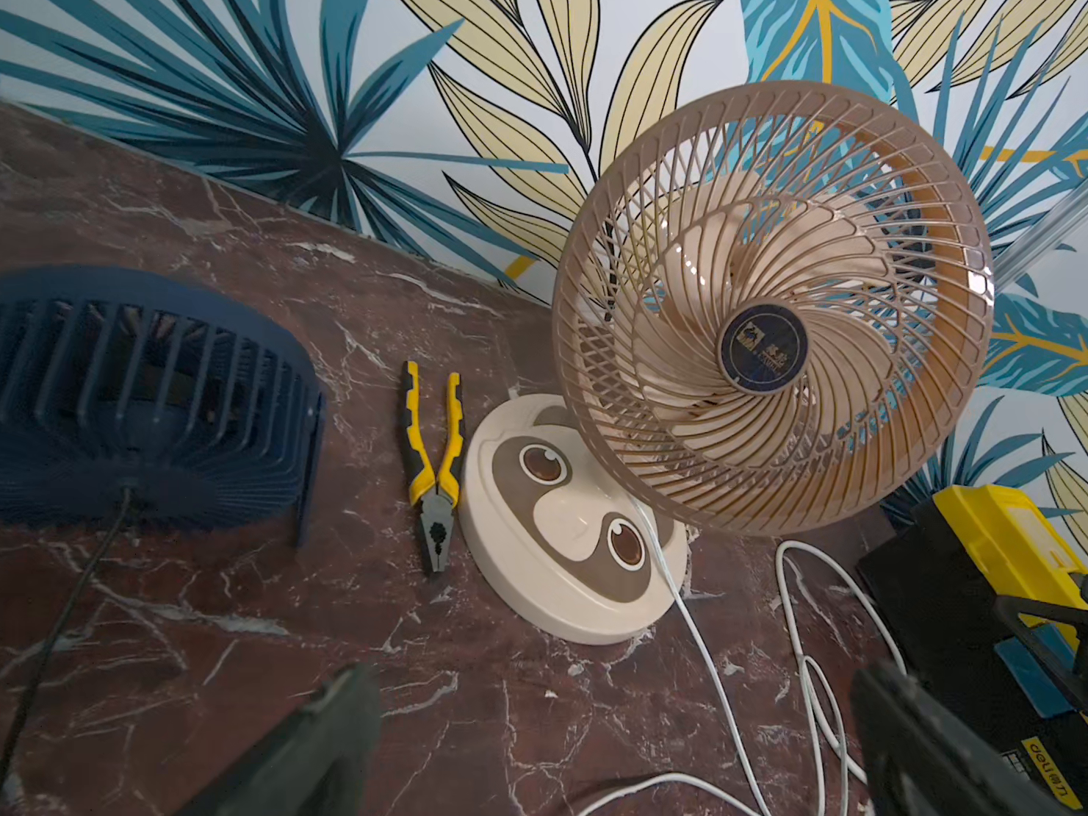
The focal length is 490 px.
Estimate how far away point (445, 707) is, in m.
0.293
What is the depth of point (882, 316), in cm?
28.0
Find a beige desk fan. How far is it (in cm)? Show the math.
Position in the image: (773, 303)
Endpoints: (614, 641), (872, 99)
Apparent size = √((872 - 614)² + (641 - 99)²) = 600 px
Real size ≈ 35.6 cm
Distance = focal length × real size / apparent size = 490 × 35.6 / 600 = 29.1 cm
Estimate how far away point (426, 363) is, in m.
0.445
